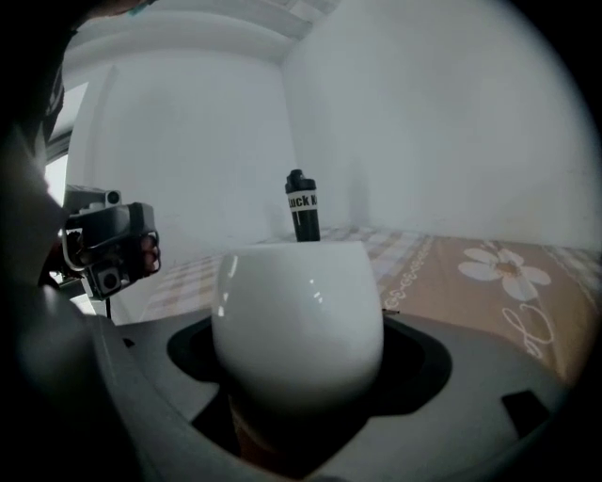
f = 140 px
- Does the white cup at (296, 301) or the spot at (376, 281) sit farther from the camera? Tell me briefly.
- The spot at (376, 281), by depth.
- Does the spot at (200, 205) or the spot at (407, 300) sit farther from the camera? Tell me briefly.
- The spot at (200, 205), by depth.
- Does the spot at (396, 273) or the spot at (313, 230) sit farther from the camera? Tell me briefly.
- The spot at (313, 230), by depth.
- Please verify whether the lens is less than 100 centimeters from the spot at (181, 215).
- Yes.
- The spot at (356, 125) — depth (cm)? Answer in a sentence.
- I'd say 41 centimeters.
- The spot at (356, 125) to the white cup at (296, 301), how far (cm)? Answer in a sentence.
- It's about 59 centimeters.
